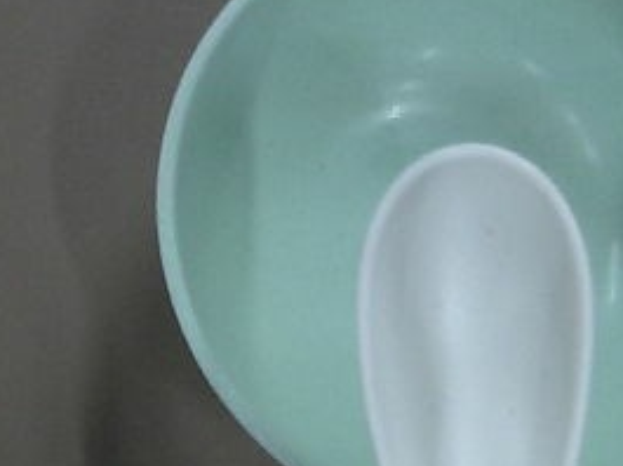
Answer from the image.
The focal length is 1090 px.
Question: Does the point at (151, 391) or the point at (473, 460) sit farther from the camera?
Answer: The point at (151, 391) is deeper.

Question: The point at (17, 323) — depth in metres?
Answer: The camera is 0.260 meters from the point at (17, 323).

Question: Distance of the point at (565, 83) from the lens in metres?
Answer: That's 0.259 meters.

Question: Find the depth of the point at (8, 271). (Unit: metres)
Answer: The point at (8, 271) sits about 0.262 meters away.

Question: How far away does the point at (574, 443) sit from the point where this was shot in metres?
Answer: Around 0.147 meters.

